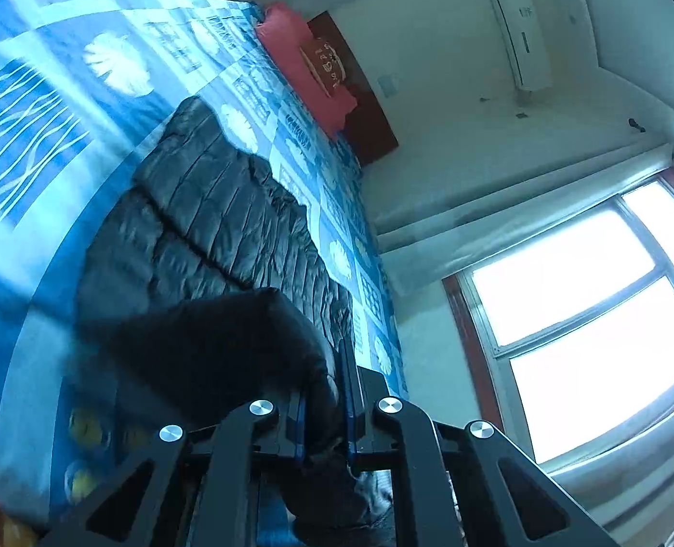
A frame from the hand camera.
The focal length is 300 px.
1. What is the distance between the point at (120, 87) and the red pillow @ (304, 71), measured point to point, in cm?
132.5cm
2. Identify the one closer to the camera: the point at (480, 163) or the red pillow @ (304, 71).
the red pillow @ (304, 71)
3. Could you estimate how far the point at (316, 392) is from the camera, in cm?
9.4cm
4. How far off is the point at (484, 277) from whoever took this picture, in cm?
131.0cm
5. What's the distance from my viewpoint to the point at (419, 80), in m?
1.751m
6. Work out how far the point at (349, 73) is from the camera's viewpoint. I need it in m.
1.641m
